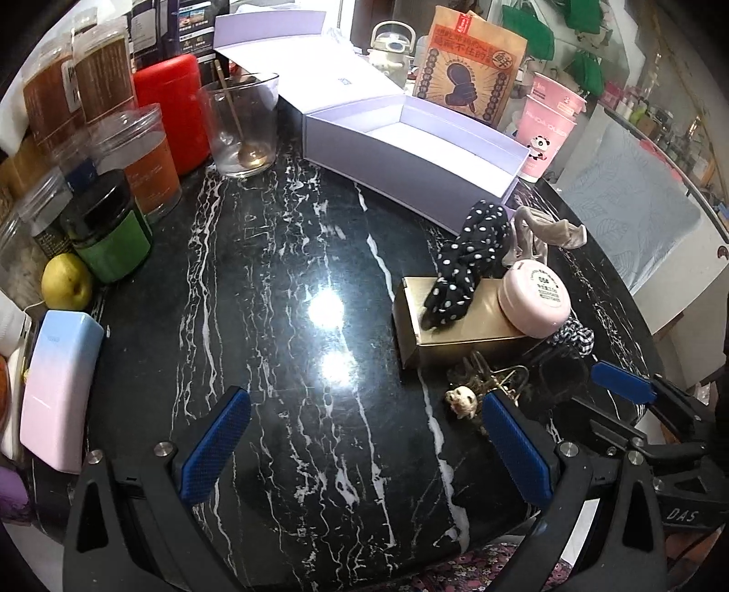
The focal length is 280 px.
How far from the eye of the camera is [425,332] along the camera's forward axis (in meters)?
0.146

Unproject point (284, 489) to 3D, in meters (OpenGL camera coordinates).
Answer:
(-0.043, -0.100, -0.126)

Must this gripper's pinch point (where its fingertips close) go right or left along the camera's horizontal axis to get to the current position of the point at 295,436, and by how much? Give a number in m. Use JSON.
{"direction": "left", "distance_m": 0.039}

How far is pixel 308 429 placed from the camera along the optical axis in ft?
0.483

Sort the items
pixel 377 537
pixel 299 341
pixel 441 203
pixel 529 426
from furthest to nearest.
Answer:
pixel 441 203, pixel 299 341, pixel 377 537, pixel 529 426

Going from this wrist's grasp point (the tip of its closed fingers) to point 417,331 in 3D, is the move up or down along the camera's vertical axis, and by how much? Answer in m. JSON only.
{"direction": "up", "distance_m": 0.023}

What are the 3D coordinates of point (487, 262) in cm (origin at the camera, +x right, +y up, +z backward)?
(6.6, 2.4, -13.6)

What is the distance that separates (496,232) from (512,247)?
0.103m

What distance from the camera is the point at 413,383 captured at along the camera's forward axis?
17.0cm

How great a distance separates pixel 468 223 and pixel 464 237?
0.013 metres

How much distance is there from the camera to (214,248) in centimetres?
20.9

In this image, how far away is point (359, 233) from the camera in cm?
23.6

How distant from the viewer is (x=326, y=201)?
0.256 metres

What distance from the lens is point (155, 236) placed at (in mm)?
210

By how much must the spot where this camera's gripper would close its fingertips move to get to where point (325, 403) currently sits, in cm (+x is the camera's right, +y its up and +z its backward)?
(-2.2, -2.1, -2.6)

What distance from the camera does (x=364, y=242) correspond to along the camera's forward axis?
0.231 meters

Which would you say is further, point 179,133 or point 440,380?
point 179,133

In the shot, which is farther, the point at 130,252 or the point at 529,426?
the point at 130,252

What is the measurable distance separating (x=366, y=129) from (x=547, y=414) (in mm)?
412

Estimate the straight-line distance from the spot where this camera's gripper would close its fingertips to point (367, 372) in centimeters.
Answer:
4.0

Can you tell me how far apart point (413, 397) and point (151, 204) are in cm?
28.9

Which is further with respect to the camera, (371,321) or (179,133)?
(179,133)

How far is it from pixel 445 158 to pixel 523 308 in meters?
0.289

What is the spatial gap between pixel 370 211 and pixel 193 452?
0.240 metres

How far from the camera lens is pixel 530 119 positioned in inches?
11.28

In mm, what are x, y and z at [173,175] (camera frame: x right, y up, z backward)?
(-199, 139, -218)

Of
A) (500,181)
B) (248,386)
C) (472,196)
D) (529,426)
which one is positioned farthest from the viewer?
(500,181)
